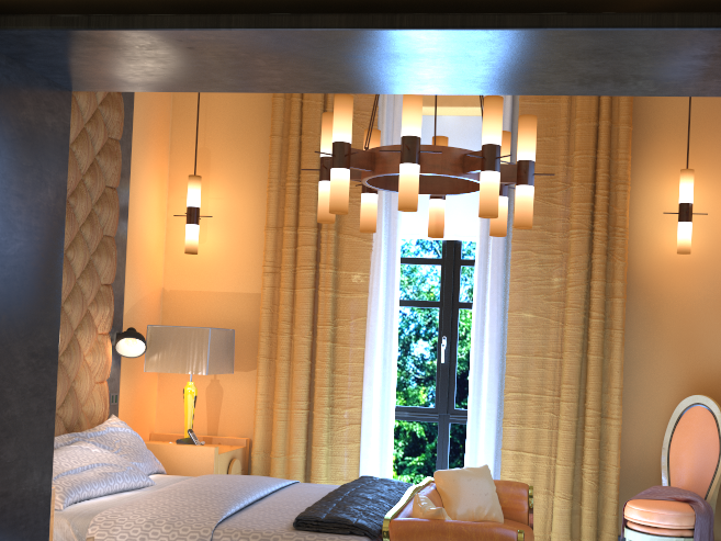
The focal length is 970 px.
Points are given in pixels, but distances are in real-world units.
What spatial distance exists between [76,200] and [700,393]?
4.00m

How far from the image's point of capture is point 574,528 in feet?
20.0

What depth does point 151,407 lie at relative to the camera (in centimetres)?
682

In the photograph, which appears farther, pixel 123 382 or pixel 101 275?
pixel 123 382

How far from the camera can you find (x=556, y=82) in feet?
8.89

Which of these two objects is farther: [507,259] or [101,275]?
[507,259]

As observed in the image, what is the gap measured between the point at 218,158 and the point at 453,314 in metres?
1.97

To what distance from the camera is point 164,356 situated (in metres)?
6.17

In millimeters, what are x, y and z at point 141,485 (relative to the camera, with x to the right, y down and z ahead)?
(-1159, 1139, 5165)

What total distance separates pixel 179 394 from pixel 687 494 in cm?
347

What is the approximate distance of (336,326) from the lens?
6.53m

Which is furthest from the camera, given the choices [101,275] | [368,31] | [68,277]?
[101,275]

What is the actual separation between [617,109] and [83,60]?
4.25 metres

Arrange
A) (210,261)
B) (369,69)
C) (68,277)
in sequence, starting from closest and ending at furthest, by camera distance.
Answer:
(369,69) → (68,277) → (210,261)

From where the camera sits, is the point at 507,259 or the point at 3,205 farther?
the point at 507,259

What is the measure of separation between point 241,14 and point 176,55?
0.33 meters

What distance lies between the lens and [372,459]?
638 centimetres

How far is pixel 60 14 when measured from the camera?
2529 mm

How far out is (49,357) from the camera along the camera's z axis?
303cm

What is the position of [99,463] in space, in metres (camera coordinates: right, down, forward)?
(-1.33, 0.99, 5.02)

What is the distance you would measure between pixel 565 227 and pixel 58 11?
421cm

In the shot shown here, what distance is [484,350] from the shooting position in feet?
20.9

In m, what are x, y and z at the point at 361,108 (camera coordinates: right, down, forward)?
(0.01, -1.08, 6.61)
